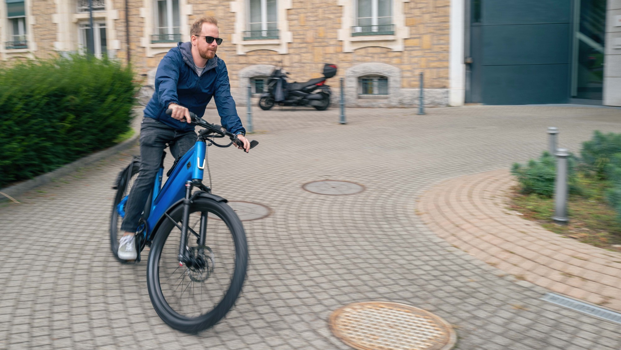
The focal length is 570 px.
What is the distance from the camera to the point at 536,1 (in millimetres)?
17609

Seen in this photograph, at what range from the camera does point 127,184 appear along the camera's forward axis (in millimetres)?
4879

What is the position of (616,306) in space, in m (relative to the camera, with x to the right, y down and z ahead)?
(2.14, 0.92, 4.00)

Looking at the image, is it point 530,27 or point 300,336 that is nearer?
point 300,336

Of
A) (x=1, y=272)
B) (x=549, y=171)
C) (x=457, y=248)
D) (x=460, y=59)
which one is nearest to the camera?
(x=1, y=272)

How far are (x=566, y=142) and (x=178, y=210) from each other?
889 cm

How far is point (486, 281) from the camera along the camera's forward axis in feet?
14.7

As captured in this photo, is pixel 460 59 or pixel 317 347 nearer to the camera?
pixel 317 347

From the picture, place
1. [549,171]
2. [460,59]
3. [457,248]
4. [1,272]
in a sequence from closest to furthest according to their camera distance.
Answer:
[1,272] → [457,248] → [549,171] → [460,59]

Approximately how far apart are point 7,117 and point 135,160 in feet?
9.13

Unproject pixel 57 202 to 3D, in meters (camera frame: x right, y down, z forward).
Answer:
(-2.92, 0.32, 6.60)

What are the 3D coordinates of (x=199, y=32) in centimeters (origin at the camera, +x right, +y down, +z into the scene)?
(-76, -97, 390)

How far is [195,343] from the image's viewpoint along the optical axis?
11.1 ft

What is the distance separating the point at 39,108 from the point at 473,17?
1450 cm

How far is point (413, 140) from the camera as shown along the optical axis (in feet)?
37.7

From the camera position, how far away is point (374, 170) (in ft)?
28.4

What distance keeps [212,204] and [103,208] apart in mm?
3465

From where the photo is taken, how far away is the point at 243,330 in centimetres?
355

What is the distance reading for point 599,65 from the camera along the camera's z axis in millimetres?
17062

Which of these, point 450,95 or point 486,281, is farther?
point 450,95

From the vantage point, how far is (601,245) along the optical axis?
4996 millimetres

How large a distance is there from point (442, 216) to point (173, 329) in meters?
3.43

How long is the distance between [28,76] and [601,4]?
1586 centimetres
